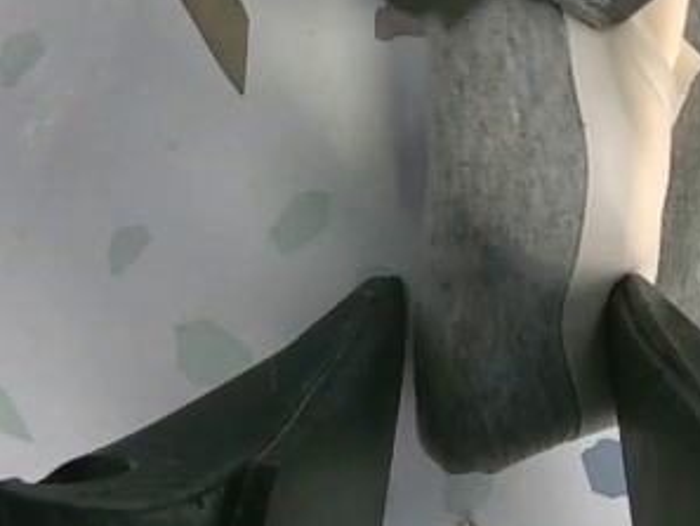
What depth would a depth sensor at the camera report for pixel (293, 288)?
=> 152 mm
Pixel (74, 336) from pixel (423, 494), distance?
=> 64 mm
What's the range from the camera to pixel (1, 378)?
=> 152 mm
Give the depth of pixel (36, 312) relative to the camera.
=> 149 mm
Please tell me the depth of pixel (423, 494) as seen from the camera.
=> 166 mm
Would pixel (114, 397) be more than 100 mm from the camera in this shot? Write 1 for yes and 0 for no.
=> 1
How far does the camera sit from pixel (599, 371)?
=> 135 mm
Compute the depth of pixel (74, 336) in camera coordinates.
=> 151 mm
